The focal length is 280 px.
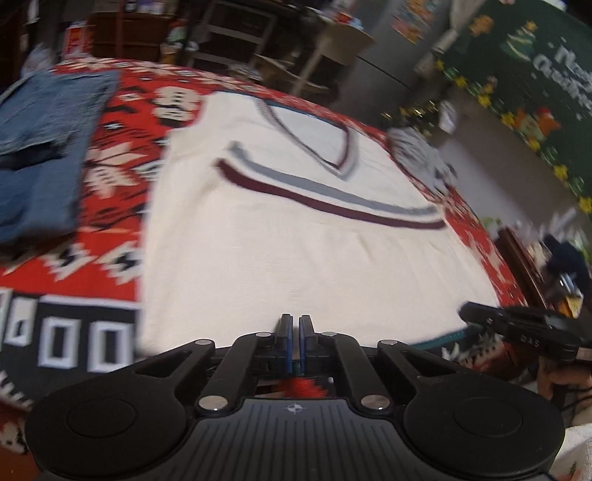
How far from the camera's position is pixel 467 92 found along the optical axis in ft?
3.446

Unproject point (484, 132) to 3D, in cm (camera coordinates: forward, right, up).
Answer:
(113.6, 103.8, 69.6)

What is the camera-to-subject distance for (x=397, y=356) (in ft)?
0.276

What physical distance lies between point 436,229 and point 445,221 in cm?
6.2

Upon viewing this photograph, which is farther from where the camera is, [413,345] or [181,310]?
[413,345]

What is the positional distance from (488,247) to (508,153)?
0.974 m

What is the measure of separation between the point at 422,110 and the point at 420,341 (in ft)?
5.521

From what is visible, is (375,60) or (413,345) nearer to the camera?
(413,345)

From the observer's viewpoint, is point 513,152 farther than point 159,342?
Yes

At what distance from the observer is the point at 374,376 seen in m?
0.072

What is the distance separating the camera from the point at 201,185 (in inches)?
8.33

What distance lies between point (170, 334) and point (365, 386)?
10.9 cm

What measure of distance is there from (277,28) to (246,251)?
1897 millimetres

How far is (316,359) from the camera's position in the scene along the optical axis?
0.102 meters

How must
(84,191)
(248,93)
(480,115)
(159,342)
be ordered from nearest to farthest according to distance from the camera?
(159,342)
(84,191)
(248,93)
(480,115)

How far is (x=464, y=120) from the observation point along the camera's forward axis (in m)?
1.240

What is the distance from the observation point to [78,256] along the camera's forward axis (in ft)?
0.450

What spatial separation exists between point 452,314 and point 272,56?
6.169 ft

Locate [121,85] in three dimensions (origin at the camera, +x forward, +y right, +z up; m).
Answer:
(0.282, -0.254, 0.252)

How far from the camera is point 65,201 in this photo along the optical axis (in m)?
0.126

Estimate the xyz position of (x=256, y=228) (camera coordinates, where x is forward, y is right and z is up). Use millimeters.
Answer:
(209, -30, 23)

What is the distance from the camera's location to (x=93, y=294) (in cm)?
13.1

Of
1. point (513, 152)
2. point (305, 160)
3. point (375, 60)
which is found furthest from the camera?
point (375, 60)
